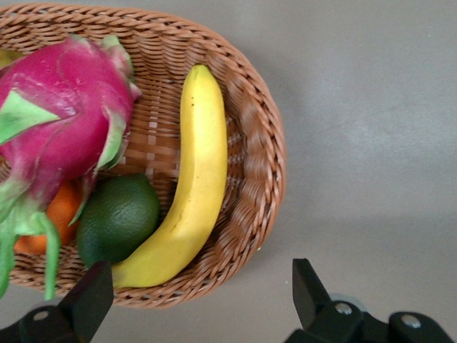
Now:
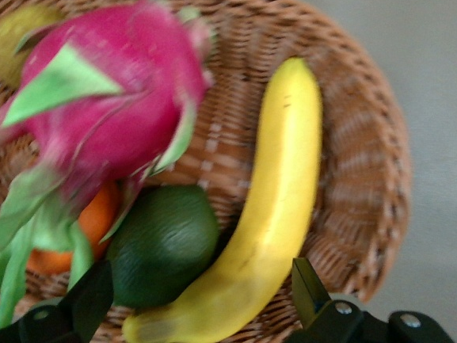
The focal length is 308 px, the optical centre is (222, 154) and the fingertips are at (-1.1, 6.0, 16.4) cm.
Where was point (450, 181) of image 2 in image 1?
[343, 143]
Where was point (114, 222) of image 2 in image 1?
[77, 209]
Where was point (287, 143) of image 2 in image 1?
[197, 134]
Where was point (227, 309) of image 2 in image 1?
[162, 261]
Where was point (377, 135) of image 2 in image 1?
[260, 120]
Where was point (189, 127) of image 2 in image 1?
[118, 134]
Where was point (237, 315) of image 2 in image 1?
[171, 264]
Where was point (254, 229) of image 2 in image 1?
[181, 201]
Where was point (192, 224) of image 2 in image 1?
[132, 203]
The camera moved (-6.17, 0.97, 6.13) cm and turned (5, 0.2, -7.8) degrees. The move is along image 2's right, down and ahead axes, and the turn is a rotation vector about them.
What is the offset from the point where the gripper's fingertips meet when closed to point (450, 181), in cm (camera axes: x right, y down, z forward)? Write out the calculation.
In image 1: (343, 143)
Lens distortion: small
Without the rotation = (343, 143) rotated by (-5, -0.2, 7.8) degrees = (341, 186)
Disparity in x = 341 - 450 = -109 px
Pixels from centre = 341 - 222 = 119 px
Depth = (focal length * move right - pixels from centre * move ahead) / disparity = (308 * (-6.17) - 119 * 6.13) / (-109) = (-1900.36 - 729.47) / (-109) = -2629.83 / (-109) = 24.1 cm
Right of the camera ~ 18.1 cm
Down from the camera ~ 2.2 cm
From the fingertips = (right, down, depth) - fingertips = (18.1, 2.2, 24.1) - (-1.1, 6.0, 16.4) = (19.2, -3.8, 7.7) cm
Between the fingers? no
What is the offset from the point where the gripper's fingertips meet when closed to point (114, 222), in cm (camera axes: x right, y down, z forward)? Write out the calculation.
In image 1: (77, 209)
Lens distortion: small
Without the rotation = (77, 209) rotated by (-5, -0.2, 7.8) degrees = (65, 216)
Disparity in x = 65 - 114 = -49 px
Pixels from centre = 65 - 222 = -157 px
Depth = (focal length * move right - pixels from centre * move ahead) / disparity = (308 * (-6.17) - (-157) * 6.13) / (-49) = (-1900.36 - (-962.41)) / (-49) = -937.95 / (-49) = 19.1 cm
Right of the camera = (x - centre x) * depth / focal length = (114 - 222) * 19.1 / 308 = -6.7 cm
Down from the camera = (y - centre y) * depth / focal length = (222 - 154) * 19.1 / 308 = 4.2 cm
From the fingertips = (right, down, depth) - fingertips = (-6.7, 4.2, 19.1) - (-1.1, 6.0, 16.4) = (-5.6, -1.8, 2.7) cm
Between the fingers? no
